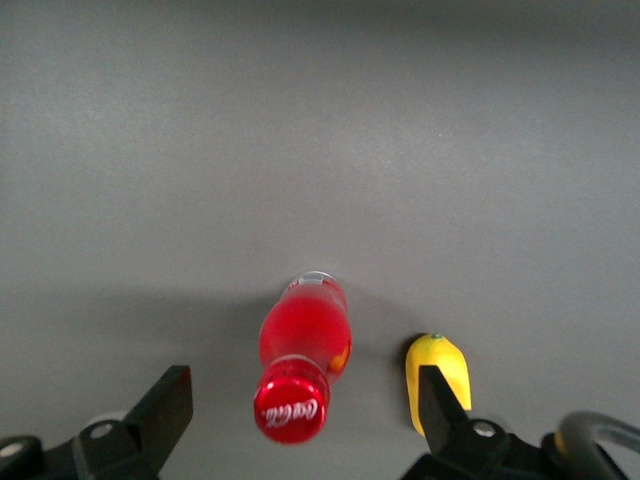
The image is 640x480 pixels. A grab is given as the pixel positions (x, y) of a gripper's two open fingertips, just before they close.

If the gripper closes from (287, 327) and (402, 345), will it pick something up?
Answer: No

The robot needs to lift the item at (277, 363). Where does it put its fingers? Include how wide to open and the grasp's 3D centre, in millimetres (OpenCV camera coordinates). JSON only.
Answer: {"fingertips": [[239, 365], [353, 386]], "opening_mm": 49, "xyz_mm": [-12, 58, 164]}

